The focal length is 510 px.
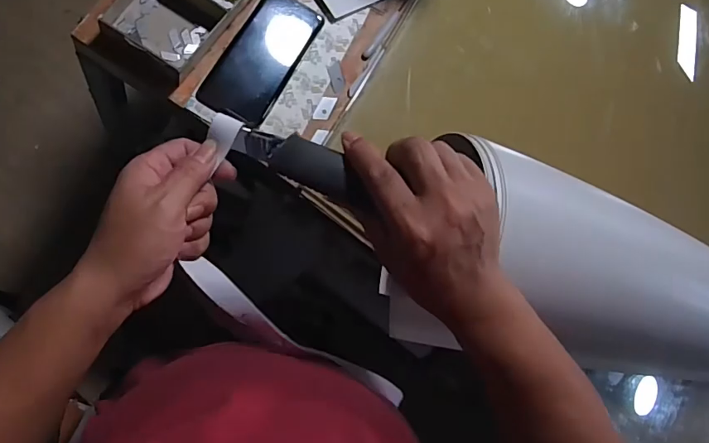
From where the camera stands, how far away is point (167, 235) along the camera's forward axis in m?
0.298

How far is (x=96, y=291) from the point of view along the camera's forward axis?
0.930 feet

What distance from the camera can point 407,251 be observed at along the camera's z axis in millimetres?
315

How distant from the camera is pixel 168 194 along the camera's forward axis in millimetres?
297

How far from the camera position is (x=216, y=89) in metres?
0.505

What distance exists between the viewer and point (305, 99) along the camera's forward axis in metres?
0.536

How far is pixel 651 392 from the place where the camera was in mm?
2826

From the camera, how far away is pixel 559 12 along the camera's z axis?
2.249 feet
